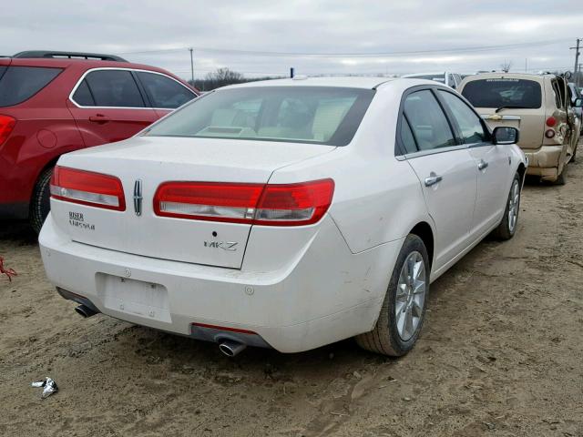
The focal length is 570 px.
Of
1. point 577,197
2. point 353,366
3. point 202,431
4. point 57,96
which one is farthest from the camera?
point 577,197

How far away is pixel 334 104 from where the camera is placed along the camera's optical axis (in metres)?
3.24

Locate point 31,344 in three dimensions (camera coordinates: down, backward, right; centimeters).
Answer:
(76, -347, -157)

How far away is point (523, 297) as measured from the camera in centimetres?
415

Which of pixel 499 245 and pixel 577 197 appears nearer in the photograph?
pixel 499 245

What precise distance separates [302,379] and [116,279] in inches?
42.9

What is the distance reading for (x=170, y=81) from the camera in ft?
21.7

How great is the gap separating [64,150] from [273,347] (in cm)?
366

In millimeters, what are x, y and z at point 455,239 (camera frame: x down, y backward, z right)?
(147, -3945, 1129)

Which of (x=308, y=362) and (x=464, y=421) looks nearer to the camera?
(x=464, y=421)

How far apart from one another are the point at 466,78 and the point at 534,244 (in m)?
4.30

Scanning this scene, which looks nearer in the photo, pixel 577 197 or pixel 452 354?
pixel 452 354

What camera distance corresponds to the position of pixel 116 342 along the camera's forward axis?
3.46m

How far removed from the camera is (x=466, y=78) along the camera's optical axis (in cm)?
909

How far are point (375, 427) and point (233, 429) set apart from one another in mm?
638

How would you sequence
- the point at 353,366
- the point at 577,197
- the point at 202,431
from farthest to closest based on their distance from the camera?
1. the point at 577,197
2. the point at 353,366
3. the point at 202,431

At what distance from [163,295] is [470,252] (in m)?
3.54

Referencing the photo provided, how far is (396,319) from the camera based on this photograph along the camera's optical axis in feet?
10.0

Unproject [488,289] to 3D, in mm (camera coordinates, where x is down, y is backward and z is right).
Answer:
(537, -4316, 1481)

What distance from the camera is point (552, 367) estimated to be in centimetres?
311

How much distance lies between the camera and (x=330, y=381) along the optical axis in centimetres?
299

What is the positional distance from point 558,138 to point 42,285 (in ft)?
23.8

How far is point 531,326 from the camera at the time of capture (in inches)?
143
